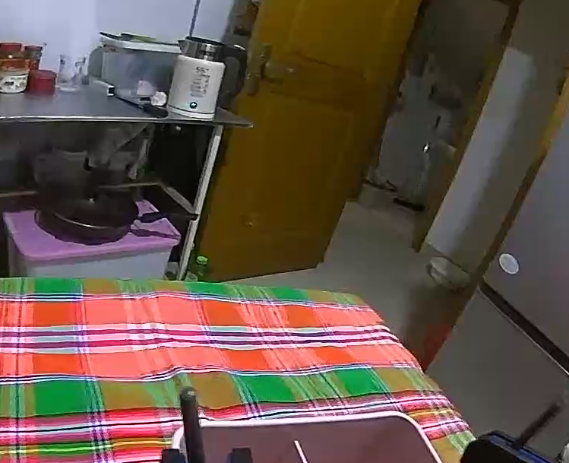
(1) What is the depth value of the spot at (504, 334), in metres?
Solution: 1.152 metres.
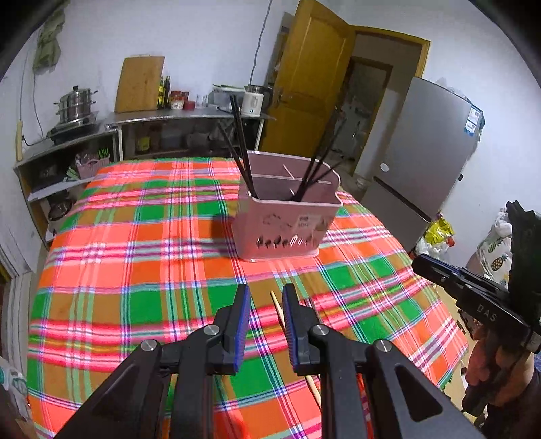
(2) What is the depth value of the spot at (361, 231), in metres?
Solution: 0.456 metres.
